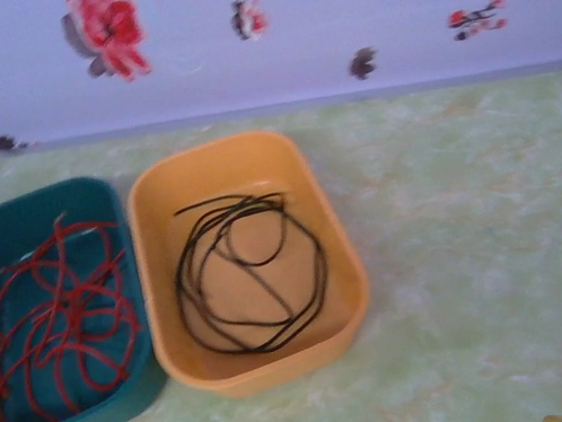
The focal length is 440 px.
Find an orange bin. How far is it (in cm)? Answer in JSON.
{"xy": [255, 164], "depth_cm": 45.3}
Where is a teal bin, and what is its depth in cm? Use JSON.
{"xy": [7, 231], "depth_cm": 42.9}
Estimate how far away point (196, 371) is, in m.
0.346
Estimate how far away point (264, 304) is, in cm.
39.8
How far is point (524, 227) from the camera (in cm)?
41.5
